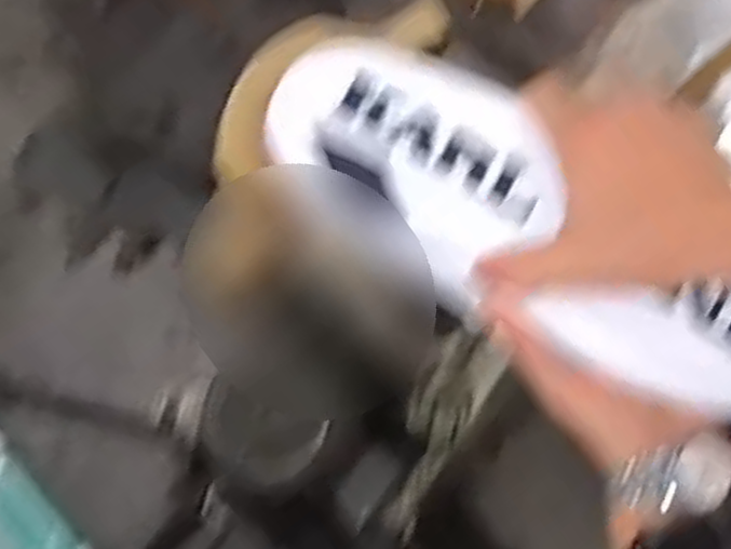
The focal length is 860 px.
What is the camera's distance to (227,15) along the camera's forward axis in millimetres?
514

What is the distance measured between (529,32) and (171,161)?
16.37 inches

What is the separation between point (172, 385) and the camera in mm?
1635

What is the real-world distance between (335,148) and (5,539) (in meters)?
0.523

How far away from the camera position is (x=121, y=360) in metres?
1.589

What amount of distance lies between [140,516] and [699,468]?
1180mm

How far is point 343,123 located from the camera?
0.442 meters

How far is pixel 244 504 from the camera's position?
48.45 inches

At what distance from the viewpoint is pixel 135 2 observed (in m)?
0.538

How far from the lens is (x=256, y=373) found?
1.071 meters

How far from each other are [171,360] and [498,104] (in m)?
1.299

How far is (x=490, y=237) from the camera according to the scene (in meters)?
0.429

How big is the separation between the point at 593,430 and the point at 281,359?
2.286 feet

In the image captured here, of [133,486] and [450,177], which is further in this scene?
[133,486]

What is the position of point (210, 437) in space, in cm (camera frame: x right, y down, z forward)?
(-16.8, 18.4, 104.9)

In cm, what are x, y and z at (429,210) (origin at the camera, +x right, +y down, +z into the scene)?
(3.4, -3.3, 43.4)

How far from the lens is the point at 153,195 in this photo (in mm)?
482

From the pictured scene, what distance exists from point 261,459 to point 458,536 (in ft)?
1.307

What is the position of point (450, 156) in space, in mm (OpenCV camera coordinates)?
(45, -60, 434)
